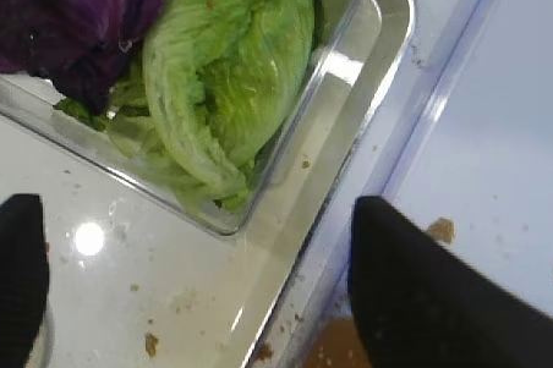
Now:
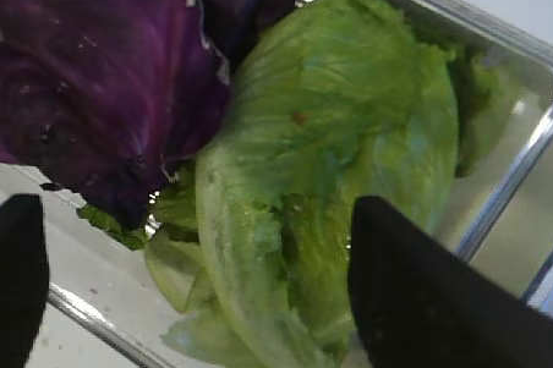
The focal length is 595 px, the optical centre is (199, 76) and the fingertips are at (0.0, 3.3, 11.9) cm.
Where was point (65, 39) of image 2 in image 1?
out of view
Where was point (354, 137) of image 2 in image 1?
[247, 13]
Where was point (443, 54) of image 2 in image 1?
out of view
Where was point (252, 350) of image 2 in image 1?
[188, 170]
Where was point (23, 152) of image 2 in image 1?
[16, 49]
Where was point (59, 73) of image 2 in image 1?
out of view
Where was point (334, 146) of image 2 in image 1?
[235, 20]
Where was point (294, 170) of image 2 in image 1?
[210, 42]
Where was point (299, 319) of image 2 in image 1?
[219, 146]
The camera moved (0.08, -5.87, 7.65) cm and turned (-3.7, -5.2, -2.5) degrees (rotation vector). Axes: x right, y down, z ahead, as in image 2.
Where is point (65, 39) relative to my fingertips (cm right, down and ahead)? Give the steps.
Match in image 1: out of view, so can't triangulate
Depth by eye ≈ 17.7 cm
Right of the camera = (x − centre x) × depth ÷ focal length = (65 − 199) × 17.7 ÷ 595 = -4.0 cm
Down from the camera = (y − centre y) × depth ÷ focal length = (39 − 76) × 17.7 ÷ 595 = -1.1 cm
From the fingertips = (right, down, depth) − fingertips = (-4.0, -1.1, 17.7) − (0.0, 3.3, 11.9) = (-4.0, -4.4, 5.8) cm
Between the fingers? no
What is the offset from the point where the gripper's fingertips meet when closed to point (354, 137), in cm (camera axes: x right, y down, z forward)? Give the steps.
Match in image 1: (247, 13)
Lens distortion: small
Without the rotation = (247, 13) rotated by (3.7, 5.2, 2.5) degrees = (306, -24)
Shift in y = -24 − 137 = -161 px
Pixels from centre = -24 − 76 = -100 px
Depth = (focal length × move down − pixels from centre × move ahead) ÷ shift = (595 × (-5.87) − (-100) × 7.65) ÷ (-161) = (-3492.65 − (-765)) ÷ (-161) = -2727.65 ÷ (-161) = 16.9 cm
Right of the camera = (x − centre x) × depth ÷ focal length = (354 − 199) × 16.9 ÷ 595 = 4.4 cm
Down from the camera = (y − centre y) × depth ÷ focal length = (137 − 76) × 16.9 ÷ 595 = 1.7 cm
From the fingertips = (right, down, depth) − fingertips = (4.4, 1.7, 16.9) − (0.0, 3.3, 11.9) = (4.4, -1.6, 5.0) cm
Between the fingers? no
